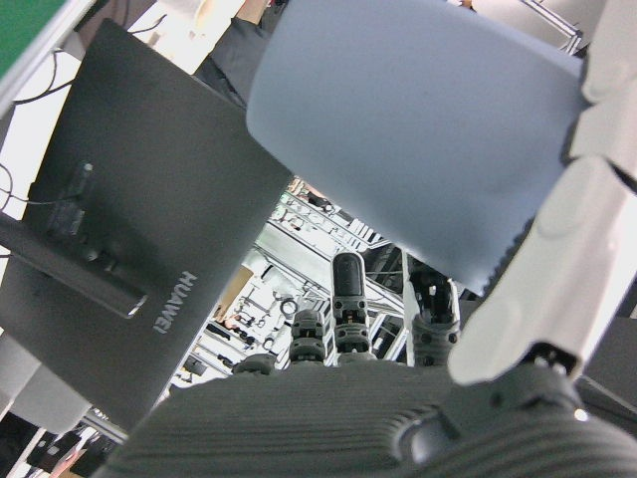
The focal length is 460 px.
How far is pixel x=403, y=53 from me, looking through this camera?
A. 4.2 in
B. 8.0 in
A
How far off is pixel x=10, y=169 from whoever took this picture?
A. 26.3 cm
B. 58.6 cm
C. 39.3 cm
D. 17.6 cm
B
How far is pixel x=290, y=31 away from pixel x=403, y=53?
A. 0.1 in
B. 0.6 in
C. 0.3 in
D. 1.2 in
D
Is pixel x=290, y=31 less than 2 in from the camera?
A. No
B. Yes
A
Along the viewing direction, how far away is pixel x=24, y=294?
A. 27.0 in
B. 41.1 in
A
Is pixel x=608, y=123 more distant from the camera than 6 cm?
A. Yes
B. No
A
